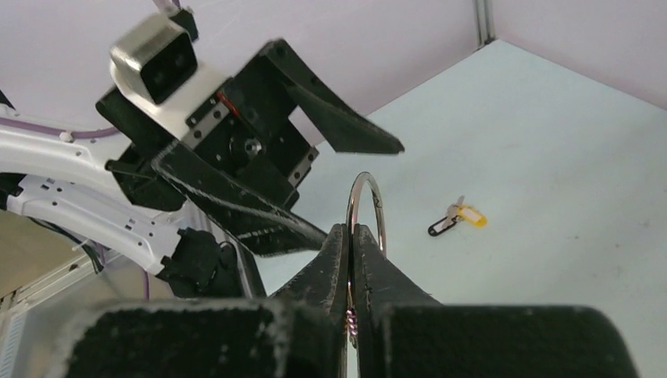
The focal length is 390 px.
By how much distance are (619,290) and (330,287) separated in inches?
20.12

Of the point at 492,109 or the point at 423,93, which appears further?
the point at 423,93

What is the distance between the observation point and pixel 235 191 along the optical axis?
0.795 feet

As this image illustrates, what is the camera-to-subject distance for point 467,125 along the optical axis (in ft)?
2.37

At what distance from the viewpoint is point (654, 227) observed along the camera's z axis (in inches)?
18.74

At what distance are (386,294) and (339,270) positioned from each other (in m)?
0.02

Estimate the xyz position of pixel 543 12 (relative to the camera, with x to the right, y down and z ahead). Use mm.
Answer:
(406, -343, 717)

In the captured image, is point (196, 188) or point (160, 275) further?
point (160, 275)

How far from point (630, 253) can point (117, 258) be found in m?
0.92

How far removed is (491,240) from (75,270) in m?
0.86

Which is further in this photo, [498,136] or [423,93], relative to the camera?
[423,93]

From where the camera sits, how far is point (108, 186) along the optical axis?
394 mm

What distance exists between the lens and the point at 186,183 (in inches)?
9.32

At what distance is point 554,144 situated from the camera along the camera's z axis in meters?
0.62

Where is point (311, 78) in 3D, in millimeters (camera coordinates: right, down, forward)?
(-16, -81, 282)

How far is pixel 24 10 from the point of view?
60.1 centimetres

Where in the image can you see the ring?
(365, 204)

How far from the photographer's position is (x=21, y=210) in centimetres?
47.4
